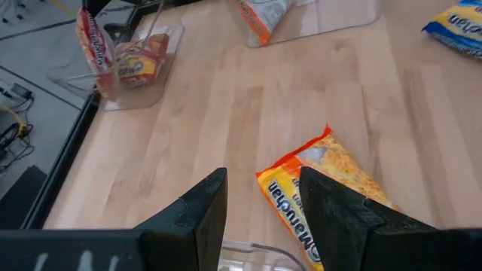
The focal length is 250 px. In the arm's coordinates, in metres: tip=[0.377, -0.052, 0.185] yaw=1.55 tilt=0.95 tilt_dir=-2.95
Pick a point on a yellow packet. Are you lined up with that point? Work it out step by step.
Yellow packet: pixel (321, 154)
Where the gripper would land if it went straight down: (299, 241)
Error right in the image ≈ 0.035 m
Error up in the image ≈ 0.090 m
Image right, in the arm's axes = (cos(yaw), sin(yaw)) = (cos(1.55), sin(1.55)) = (0.021, 1.000)
Image up, in the arm's axes = (-sin(yaw), cos(yaw)) = (-1.000, 0.021)
Move = error right * image right + error up * image up = 0.035 * (0.021, 1.000) + 0.090 * (-1.000, 0.021) = (-0.089, 0.037) m
Goal = tip + move = (0.377, -0.052) + (-0.089, 0.037) = (0.288, -0.015) m
Distance to move = sqrt((-0.089)^2 + 0.037^2) = 0.096 m
Lined up (within 0.02 m)? 0.096 >= 0.02, so no
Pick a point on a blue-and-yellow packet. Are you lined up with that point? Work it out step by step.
Blue-and-yellow packet: pixel (454, 27)
Where the gripper would land if it went straight down: (299, 241)
Error right in the image ≈ 0.223 m
Error up in the image ≈ 0.241 m
Image right, in the arm's axes = (cos(yaw), sin(yaw)) = (cos(1.55), sin(1.55)) = (0.021, 1.000)
Image up, in the arm's axes = (-sin(yaw), cos(yaw)) = (-1.000, 0.021)
Move = error right * image right + error up * image up = 0.223 * (0.021, 1.000) + 0.241 * (-1.000, 0.021) = (-0.236, 0.228) m
Goal = tip + move = (0.377, -0.052) + (-0.236, 0.228) = (0.141, 0.176) m
Distance to move = sqrt((-0.236)^2 + 0.228^2) = 0.328 m
Lined up (within 0.02 m)? 0.328 >= 0.02, so no
